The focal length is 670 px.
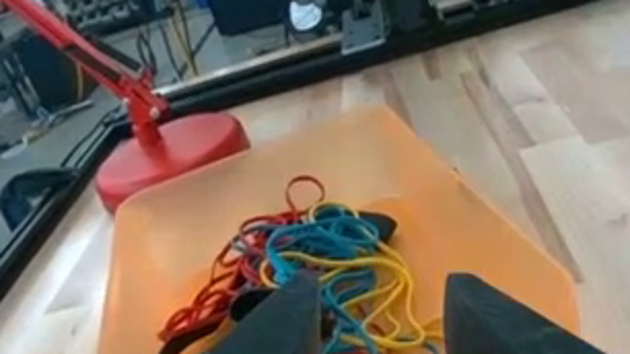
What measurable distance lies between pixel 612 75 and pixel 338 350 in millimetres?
247

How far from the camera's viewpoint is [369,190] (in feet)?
1.192

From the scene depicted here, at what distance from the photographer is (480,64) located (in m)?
0.457

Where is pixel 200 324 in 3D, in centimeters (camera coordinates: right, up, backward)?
(-5.2, -6.7, -30.1)

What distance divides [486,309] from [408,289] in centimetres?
20.8

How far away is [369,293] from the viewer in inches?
11.50

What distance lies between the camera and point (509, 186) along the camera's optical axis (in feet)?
1.106

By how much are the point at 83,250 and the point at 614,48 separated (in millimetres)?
359

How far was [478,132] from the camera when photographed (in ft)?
1.269

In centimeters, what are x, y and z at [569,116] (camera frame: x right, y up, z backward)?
(14.2, 3.4, -37.2)

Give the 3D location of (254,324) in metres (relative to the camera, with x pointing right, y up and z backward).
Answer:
(-0.008, -0.019, -0.084)

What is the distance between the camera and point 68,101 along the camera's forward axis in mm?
3285

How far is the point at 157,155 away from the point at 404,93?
7.15 inches

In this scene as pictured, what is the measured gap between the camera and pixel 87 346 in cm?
33.5

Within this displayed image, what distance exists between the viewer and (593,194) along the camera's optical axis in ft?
1.026

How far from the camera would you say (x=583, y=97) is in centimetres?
38.3
